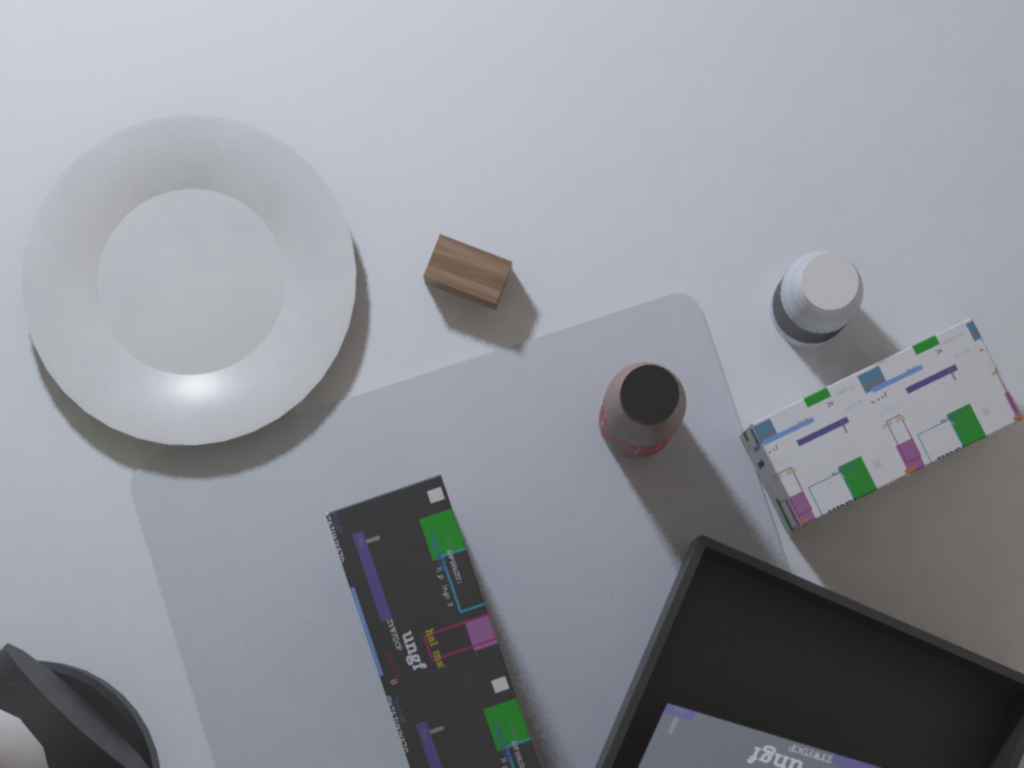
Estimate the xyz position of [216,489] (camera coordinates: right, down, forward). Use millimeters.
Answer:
(-165, 59, 1435)

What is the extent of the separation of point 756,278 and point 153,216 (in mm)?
342

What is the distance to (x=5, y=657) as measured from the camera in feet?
4.29

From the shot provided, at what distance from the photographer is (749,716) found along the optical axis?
4.651ft

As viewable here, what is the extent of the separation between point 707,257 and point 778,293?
6.5cm

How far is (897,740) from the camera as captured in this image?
1.42 meters

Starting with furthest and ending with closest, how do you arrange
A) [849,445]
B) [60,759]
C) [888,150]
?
[888,150] > [849,445] > [60,759]

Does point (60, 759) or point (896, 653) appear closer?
point (60, 759)

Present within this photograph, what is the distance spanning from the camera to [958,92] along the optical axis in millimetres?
1463

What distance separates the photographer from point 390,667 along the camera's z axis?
1.20 metres

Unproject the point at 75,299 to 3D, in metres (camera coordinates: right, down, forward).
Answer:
(-0.245, -0.047, 1.438)

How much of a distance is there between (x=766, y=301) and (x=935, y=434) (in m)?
0.14

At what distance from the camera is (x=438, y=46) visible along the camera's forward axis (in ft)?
4.81

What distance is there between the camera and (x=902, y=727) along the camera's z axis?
1.42 metres

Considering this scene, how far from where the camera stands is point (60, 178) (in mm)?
1440

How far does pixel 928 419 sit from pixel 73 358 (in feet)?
1.55

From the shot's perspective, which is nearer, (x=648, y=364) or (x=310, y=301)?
(x=648, y=364)
